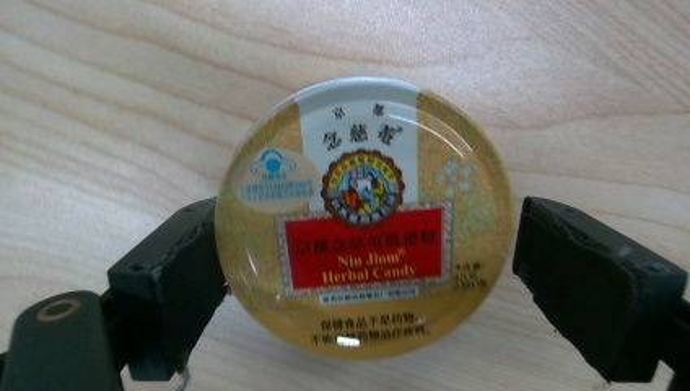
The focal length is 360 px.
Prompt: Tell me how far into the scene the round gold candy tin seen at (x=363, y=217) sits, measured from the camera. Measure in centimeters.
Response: 8.0 cm.

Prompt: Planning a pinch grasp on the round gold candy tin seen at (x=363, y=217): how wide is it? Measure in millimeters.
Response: 66 mm.

